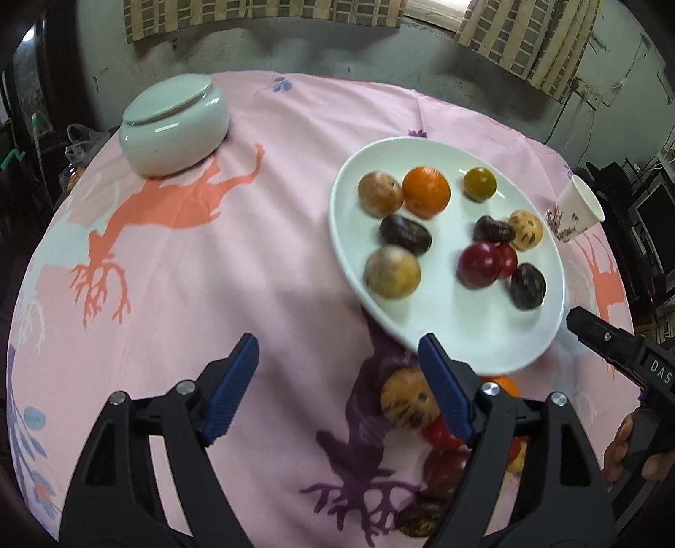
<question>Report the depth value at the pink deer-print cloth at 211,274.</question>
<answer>Approx. 18.5 cm.</answer>
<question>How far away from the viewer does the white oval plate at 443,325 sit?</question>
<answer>Approx. 18.7 cm.</answer>
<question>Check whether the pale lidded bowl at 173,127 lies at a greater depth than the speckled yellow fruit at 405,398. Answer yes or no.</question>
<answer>Yes.</answer>
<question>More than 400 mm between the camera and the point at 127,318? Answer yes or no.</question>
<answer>No.</answer>
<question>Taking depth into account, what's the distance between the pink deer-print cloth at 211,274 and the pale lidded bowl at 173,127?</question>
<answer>Approx. 15.4 cm.</answer>
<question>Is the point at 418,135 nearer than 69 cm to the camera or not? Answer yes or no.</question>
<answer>Yes.</answer>
